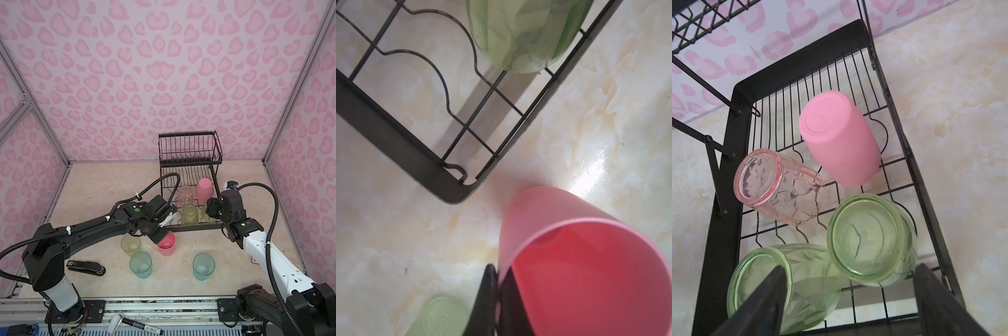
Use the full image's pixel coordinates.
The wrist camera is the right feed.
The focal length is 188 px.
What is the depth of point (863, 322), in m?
0.202
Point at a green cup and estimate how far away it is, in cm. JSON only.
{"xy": [813, 277], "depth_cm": 17.5}
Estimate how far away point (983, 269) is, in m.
0.201
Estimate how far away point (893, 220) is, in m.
0.142
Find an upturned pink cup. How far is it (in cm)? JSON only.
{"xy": [840, 145], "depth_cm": 18.4}
